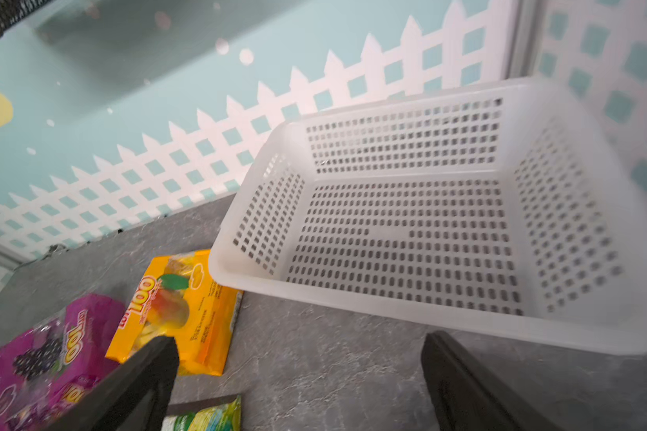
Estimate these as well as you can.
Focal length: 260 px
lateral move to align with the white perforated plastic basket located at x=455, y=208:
Right: 0.201 m.
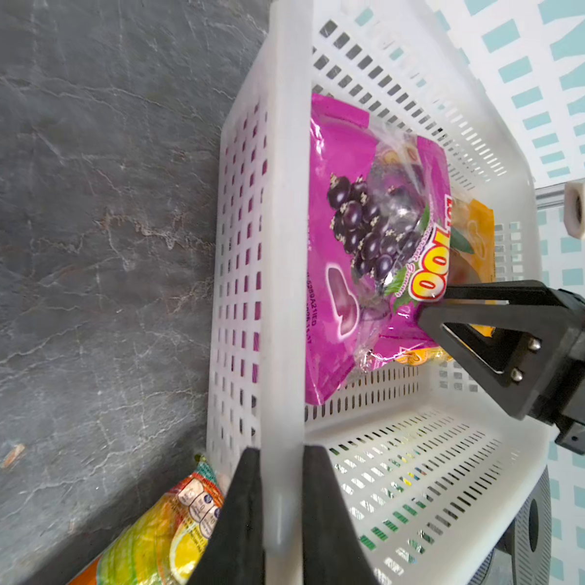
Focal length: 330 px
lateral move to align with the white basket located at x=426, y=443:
Right: 0.116 m.
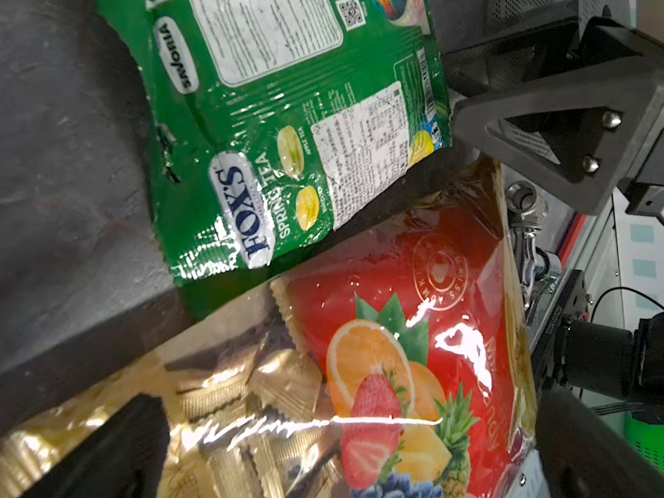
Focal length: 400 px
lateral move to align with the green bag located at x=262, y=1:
Left: 0.030 m.
